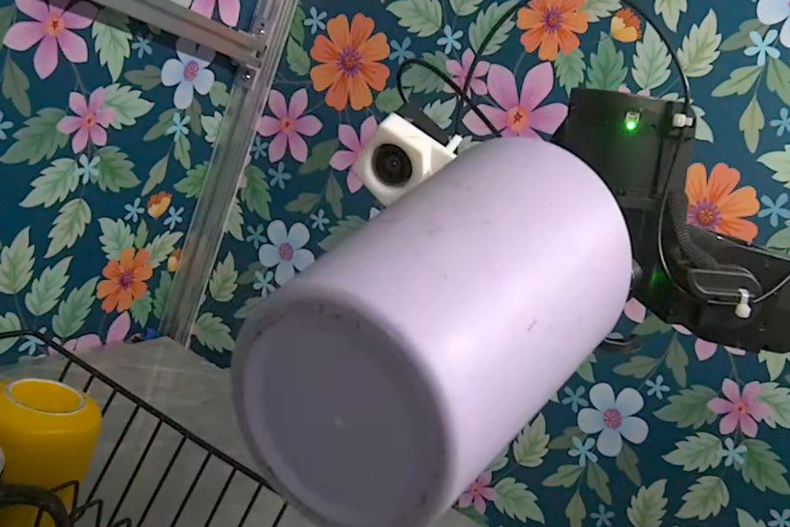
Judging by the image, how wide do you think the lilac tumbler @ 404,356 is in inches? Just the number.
2.4

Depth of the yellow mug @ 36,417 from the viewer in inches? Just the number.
17.5

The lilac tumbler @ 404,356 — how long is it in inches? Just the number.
5.4

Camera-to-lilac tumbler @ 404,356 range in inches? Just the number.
5.3

